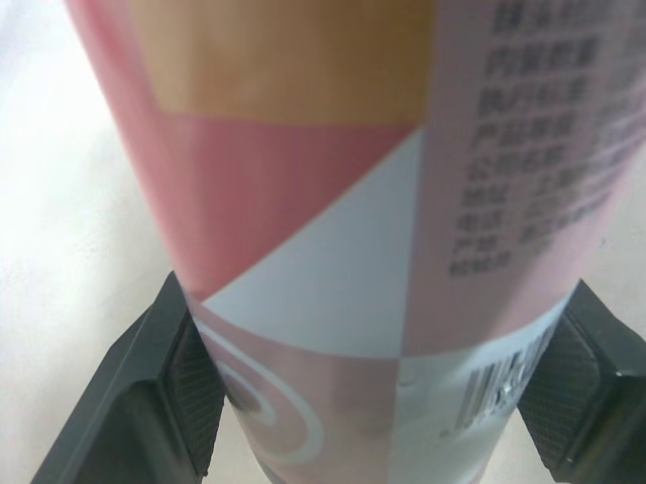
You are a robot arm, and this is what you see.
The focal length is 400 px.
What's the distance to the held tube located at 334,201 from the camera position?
~48 millimetres.
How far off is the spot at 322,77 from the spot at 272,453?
~61 millimetres.
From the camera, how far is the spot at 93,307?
~117 millimetres.
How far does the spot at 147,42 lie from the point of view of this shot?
~45 millimetres.
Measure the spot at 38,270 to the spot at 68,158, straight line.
~38 millimetres.
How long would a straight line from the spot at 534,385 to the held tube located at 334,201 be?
~51 millimetres.
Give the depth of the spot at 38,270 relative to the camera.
~123 millimetres.
